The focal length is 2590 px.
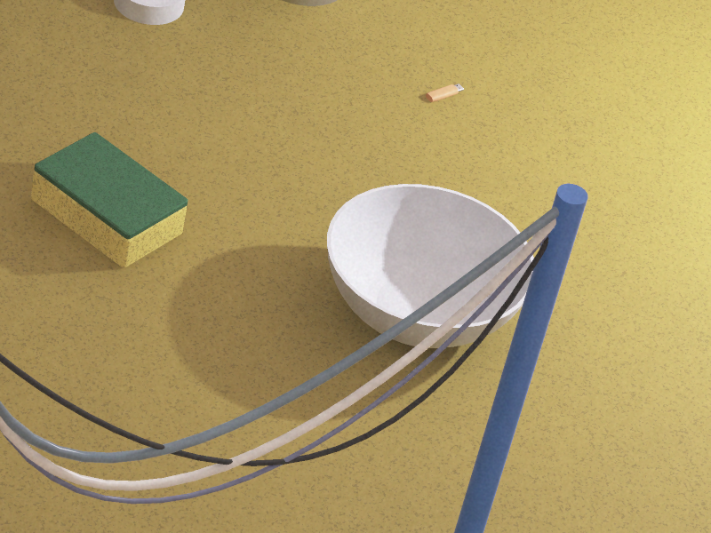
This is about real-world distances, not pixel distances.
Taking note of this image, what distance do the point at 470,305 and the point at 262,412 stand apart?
140 millimetres

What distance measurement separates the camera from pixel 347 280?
6.521 feet

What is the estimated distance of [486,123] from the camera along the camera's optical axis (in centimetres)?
219.4

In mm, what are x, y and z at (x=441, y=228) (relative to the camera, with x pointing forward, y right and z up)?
(2034, 67, 30)

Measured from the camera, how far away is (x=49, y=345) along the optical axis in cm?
190.4

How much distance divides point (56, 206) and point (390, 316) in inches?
11.19

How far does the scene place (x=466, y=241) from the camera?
203.1 centimetres

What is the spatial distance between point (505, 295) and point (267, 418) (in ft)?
0.744

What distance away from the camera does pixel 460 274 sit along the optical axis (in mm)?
2028

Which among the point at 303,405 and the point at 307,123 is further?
the point at 307,123

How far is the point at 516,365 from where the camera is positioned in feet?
5.141

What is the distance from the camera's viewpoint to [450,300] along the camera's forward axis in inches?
79.22

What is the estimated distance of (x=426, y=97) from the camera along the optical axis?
7.232 ft

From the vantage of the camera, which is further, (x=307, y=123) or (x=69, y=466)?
(x=307, y=123)

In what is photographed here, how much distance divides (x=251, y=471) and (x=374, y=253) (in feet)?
0.822

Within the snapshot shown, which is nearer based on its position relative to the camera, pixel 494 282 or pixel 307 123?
pixel 494 282

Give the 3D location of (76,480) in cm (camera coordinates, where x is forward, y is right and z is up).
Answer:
(141.2, -15.2, -11.6)
